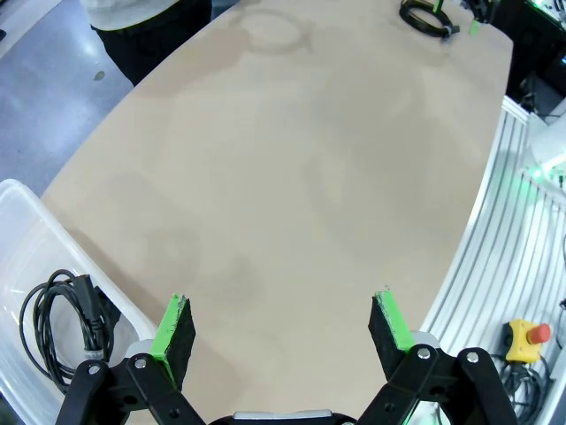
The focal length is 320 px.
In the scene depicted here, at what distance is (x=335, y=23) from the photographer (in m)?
0.574

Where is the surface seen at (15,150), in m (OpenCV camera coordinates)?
(-1.670, -0.422, 1.470)

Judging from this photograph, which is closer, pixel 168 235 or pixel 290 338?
pixel 290 338

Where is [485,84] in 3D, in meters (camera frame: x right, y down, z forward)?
(0.428, -0.280, 0.539)

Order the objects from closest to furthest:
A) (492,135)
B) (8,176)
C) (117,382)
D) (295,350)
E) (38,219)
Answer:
(117,382), (295,350), (38,219), (492,135), (8,176)

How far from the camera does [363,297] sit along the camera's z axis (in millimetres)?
399

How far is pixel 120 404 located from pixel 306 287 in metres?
0.328

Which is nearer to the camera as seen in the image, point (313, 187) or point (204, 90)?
point (313, 187)

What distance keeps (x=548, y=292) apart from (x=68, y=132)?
2186mm

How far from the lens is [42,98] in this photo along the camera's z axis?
159.2cm

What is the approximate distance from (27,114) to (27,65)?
60.4cm

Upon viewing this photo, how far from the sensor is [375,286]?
40.4 centimetres

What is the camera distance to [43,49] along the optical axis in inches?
69.47

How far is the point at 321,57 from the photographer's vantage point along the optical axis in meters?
0.536

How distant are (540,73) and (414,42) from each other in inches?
84.57

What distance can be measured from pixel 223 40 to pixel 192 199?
33.5cm

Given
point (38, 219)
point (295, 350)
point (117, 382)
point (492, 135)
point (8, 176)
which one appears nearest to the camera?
point (117, 382)

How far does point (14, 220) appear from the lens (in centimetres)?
36.2

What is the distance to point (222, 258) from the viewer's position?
1.352 ft

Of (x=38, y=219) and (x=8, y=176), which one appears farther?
(x=8, y=176)

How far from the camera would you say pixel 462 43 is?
0.582m

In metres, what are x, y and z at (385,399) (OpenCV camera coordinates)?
(0.029, 0.051, 0.076)

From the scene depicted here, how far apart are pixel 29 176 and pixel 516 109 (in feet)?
7.343
